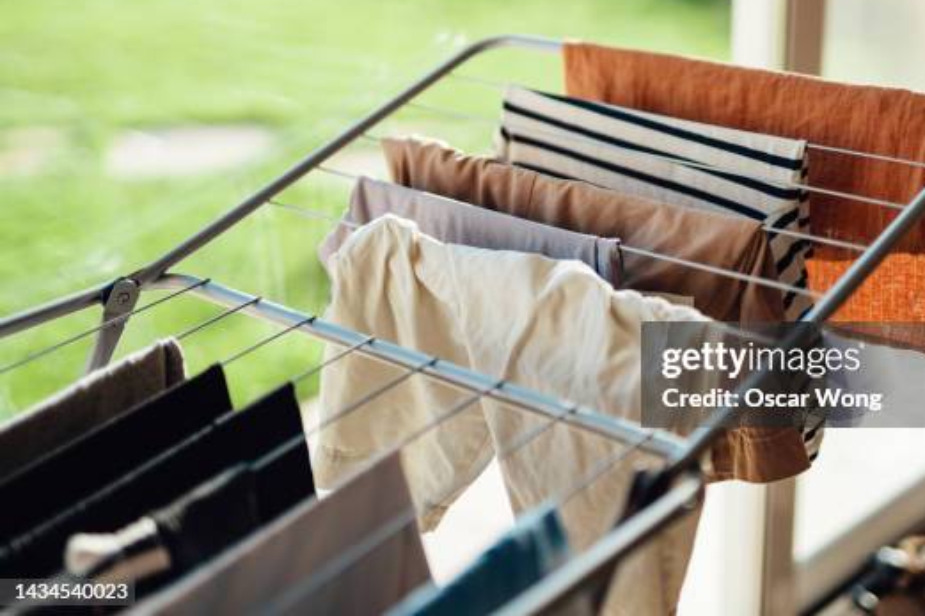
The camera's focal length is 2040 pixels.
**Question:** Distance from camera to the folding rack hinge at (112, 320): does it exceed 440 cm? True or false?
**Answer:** false

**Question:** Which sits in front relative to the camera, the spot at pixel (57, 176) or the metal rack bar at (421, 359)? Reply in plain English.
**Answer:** In the comparison between the spot at pixel (57, 176) and the metal rack bar at (421, 359), the closer to the camera is the metal rack bar at (421, 359).

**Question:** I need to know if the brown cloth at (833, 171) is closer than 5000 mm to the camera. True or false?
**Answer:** true

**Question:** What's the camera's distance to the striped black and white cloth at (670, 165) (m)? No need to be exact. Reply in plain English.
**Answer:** Along the camera's viewing axis, the striped black and white cloth at (670, 165) is 2.22 m out.

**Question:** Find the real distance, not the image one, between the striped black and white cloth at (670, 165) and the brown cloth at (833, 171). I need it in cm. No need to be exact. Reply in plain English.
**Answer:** Taking depth into account, the striped black and white cloth at (670, 165) and the brown cloth at (833, 171) are 18 cm apart.

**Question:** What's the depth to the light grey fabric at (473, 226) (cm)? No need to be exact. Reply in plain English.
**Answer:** Measured from the camera, the light grey fabric at (473, 226) is 217 cm away.

